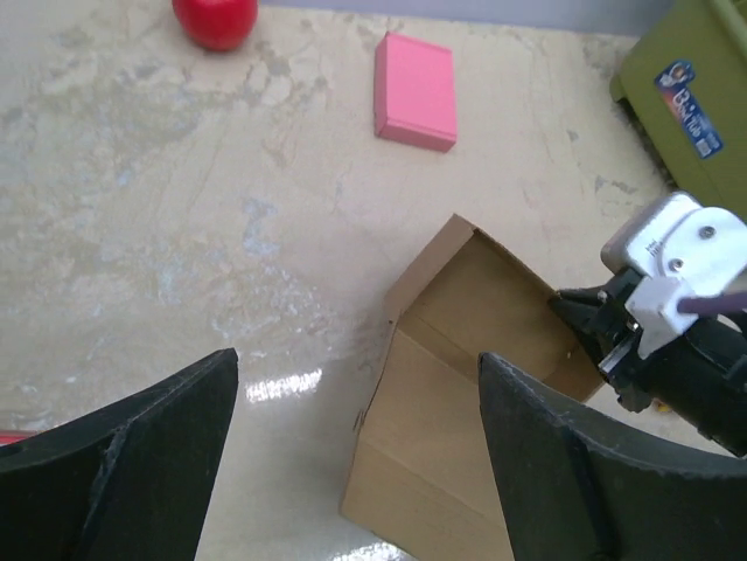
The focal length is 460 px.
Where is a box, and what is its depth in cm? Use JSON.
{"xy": [413, 81], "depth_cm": 48.8}
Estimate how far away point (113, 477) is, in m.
0.078
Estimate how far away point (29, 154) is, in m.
0.364
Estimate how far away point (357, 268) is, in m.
0.425
